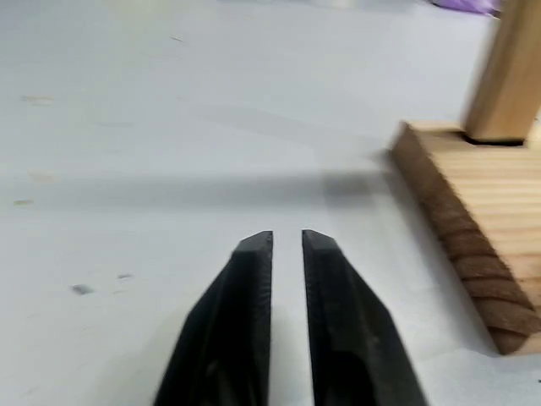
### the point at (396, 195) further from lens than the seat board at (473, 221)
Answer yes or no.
Yes.

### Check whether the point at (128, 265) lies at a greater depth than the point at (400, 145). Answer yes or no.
No.

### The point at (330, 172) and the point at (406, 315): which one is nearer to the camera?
The point at (406, 315).

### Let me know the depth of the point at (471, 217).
12.9 centimeters.

